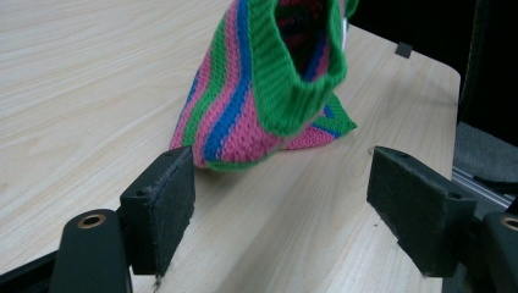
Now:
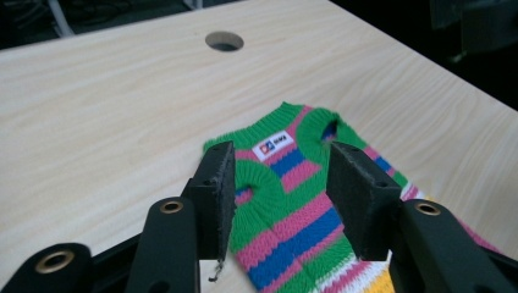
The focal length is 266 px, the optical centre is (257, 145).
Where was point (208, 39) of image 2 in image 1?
out of view
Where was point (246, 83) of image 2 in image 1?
[79, 0]
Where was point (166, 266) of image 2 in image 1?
on the gripper
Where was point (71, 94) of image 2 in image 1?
out of view
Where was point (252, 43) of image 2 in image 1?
out of view
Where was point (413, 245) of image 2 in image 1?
on the gripper
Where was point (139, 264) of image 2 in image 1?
on the gripper
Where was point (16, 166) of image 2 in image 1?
out of view
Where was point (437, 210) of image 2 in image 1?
on the gripper
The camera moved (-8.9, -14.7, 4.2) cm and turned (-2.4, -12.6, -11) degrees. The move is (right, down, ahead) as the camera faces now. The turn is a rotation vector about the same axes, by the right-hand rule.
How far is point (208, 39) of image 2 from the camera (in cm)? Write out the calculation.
Same point in image 1: out of view, so can't triangulate
Depth by eye ≈ 34.8 cm
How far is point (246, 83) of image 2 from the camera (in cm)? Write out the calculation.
Same point in image 1: (79, 0)
Lens distortion: small
Without the rotation = (79, 0) rotated by (2.4, 12.6, 11) degrees = (179, -23)
Disparity in y = -23 − 83 = -106 px
Pixels from centre = -23 − 145 = -168 px
Depth = (focal length × move down − pixels from centre × move ahead) / disparity = (266 × (-14.7) − (-168) × 4.2) / (-106) = (-3910.2 − (-705.6)) / (-106) = -3204.6 / (-106) = 30.2 cm
